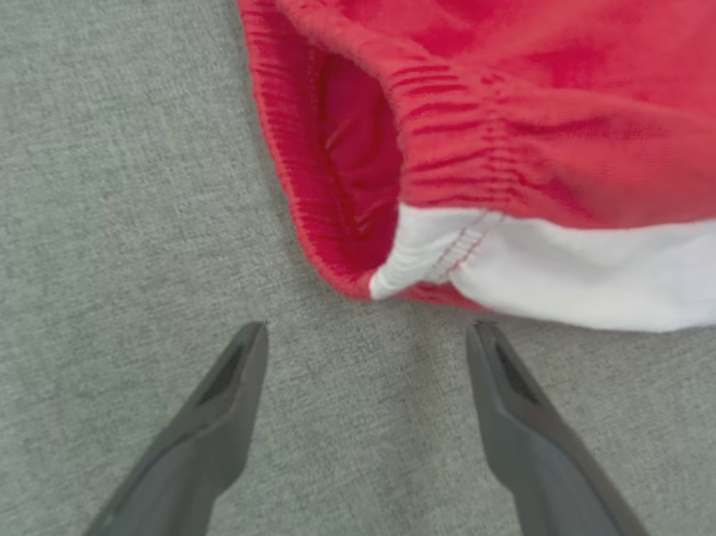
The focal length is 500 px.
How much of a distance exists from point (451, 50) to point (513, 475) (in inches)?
3.97

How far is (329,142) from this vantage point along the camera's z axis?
121 mm

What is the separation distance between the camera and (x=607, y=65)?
0.453ft

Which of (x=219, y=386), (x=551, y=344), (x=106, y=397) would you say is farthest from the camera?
(x=551, y=344)

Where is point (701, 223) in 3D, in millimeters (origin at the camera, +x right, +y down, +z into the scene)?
(75, -10, 107)

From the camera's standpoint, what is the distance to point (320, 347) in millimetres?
115

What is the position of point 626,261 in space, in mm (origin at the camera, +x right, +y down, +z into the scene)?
(55, -1, 101)

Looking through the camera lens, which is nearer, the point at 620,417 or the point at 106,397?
the point at 106,397

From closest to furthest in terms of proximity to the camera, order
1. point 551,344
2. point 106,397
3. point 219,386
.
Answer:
point 219,386, point 106,397, point 551,344

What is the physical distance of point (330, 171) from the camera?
0.118 m

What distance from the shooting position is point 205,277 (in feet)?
0.369

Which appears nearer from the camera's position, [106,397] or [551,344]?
[106,397]

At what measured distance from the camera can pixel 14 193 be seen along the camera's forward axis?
10.9 cm

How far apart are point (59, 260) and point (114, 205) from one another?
0.054 ft

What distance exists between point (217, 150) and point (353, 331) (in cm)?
5.4

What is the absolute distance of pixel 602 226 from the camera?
0.293 ft

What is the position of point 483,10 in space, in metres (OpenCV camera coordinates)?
(0.033, -0.068, 0.133)

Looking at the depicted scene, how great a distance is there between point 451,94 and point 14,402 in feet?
0.338

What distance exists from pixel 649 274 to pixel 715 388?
0.194 feet

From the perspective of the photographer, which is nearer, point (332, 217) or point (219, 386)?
point (219, 386)

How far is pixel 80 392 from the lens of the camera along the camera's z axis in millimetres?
103

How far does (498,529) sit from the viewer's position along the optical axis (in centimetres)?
11.8

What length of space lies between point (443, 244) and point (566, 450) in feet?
0.117
